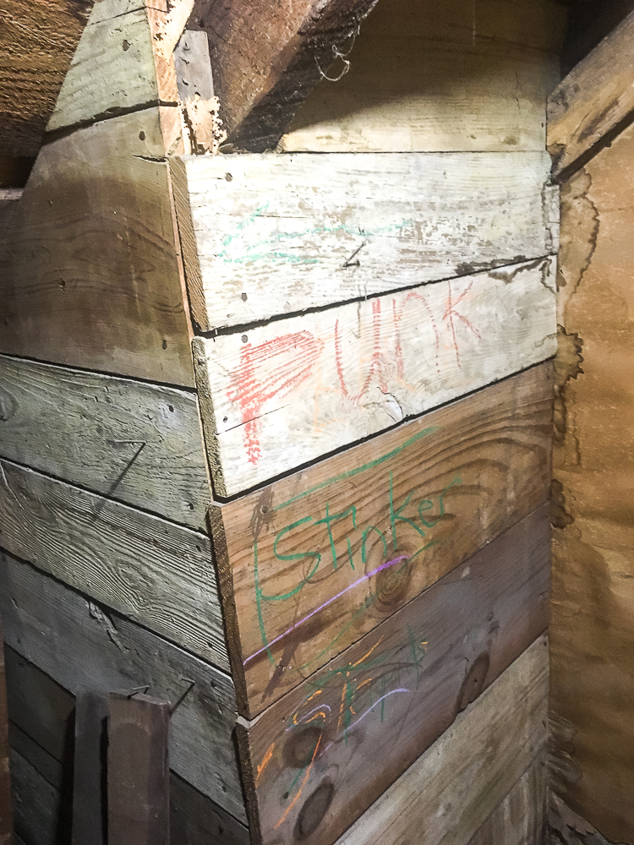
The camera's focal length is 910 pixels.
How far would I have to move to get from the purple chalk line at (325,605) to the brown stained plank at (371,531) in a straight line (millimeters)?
92 mm.
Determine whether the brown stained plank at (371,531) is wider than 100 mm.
Yes.
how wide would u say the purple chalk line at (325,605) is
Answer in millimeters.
4 mm.
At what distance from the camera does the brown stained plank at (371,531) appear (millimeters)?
948 mm.
